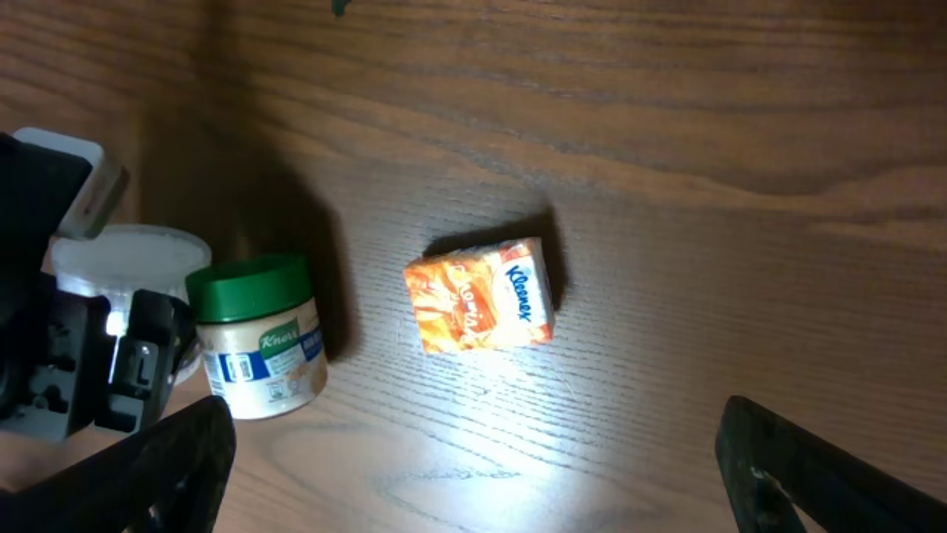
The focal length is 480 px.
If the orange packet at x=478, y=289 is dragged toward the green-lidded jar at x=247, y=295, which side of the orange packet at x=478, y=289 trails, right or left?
right
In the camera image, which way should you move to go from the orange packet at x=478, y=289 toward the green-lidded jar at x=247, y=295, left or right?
left
